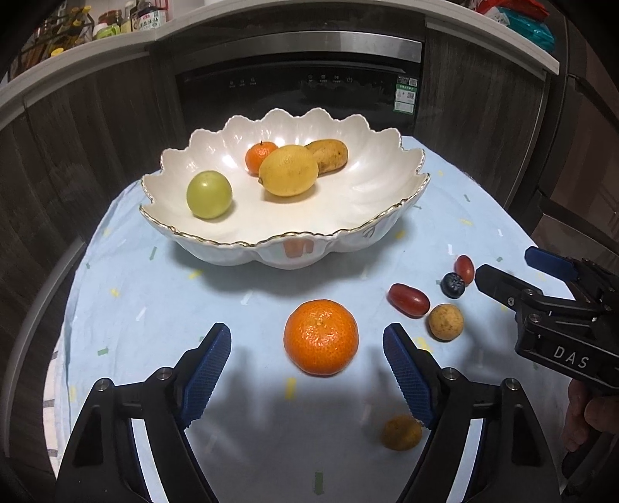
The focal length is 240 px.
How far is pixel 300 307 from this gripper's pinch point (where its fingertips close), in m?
0.013

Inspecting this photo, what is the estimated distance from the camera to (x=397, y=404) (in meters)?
0.121

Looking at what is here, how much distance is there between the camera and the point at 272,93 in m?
0.436

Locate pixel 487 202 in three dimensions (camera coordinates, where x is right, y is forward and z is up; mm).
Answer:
(249, 251, 83)

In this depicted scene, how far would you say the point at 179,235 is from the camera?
12.3cm

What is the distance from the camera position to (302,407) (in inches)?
4.87

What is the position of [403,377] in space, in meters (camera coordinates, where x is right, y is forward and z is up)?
(0.041, 0.086, -0.048)

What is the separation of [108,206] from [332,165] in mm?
500

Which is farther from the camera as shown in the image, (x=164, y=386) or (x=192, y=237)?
(x=192, y=237)

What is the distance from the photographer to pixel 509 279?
0.336 ft

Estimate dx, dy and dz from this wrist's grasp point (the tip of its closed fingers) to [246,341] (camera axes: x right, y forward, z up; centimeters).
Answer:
(-4.1, 2.3, -1.9)

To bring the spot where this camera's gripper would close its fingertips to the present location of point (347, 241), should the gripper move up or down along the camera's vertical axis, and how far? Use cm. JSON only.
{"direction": "up", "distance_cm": 4.8}

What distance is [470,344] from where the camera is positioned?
140 mm

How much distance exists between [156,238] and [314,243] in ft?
0.626

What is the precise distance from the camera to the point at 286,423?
11.6 centimetres

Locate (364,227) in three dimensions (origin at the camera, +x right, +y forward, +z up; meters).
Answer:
(0.034, 0.136, 0.021)

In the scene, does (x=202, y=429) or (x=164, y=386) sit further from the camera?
(x=202, y=429)

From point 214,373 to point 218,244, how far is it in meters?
0.071

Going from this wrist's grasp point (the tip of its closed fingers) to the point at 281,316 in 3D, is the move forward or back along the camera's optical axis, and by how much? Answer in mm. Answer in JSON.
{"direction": "forward", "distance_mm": 36}

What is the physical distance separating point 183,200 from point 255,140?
0.143 meters

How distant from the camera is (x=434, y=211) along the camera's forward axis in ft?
0.802

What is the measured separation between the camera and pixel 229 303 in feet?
0.568

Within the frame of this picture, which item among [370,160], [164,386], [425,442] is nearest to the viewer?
[164,386]

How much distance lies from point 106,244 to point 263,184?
209mm

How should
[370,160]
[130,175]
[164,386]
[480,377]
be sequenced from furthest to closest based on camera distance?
[130,175], [370,160], [480,377], [164,386]

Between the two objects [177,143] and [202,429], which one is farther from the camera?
[177,143]

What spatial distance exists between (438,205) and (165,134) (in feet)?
2.214
